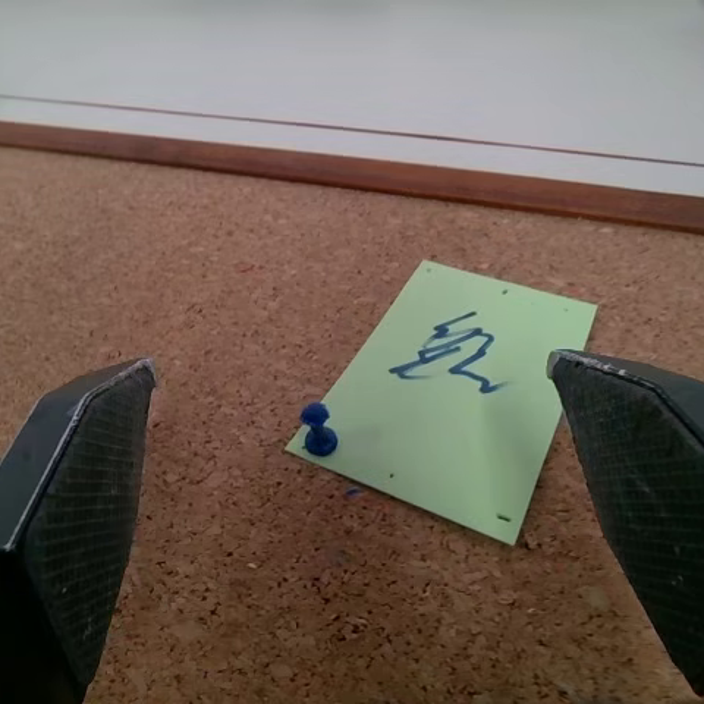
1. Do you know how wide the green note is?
It's about 0.050m across.
